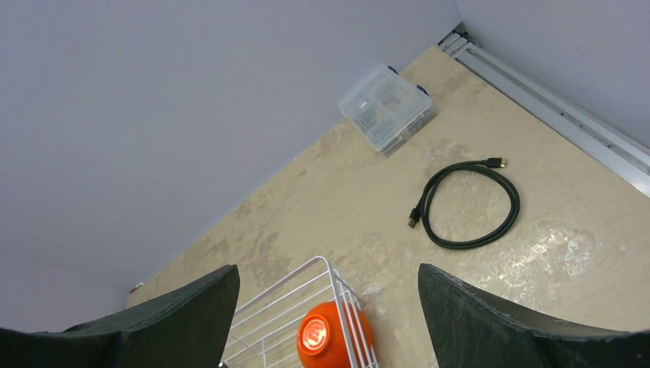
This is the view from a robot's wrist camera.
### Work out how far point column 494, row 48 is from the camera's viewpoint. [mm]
644

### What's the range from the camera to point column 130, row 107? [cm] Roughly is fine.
67

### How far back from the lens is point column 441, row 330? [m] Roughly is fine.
0.11

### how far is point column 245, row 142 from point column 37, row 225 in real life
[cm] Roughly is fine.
55

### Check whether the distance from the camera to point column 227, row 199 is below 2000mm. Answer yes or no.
yes

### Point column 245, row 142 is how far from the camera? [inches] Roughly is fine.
31

